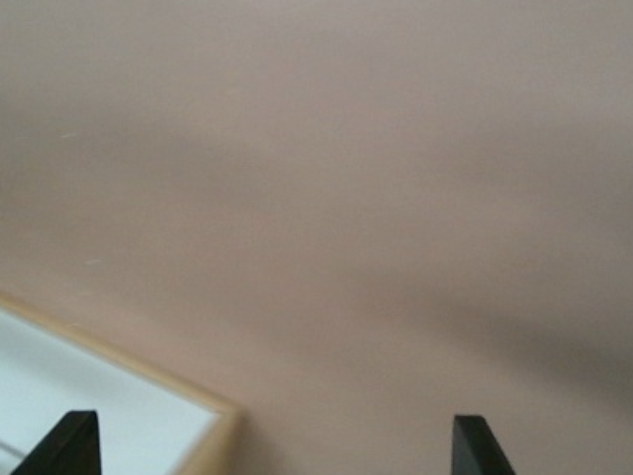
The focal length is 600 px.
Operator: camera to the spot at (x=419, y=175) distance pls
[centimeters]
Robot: Looks like 33.7 centimeters.
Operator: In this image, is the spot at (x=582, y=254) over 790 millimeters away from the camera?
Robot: no
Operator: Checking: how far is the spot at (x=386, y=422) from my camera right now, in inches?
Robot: It's about 15.7 inches away.
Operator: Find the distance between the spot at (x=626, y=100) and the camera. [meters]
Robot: Looks like 0.293 meters.
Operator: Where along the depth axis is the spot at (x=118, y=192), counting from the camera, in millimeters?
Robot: It's about 403 millimeters away.
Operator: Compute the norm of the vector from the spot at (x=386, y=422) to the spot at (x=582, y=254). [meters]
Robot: Looks like 0.166 meters.
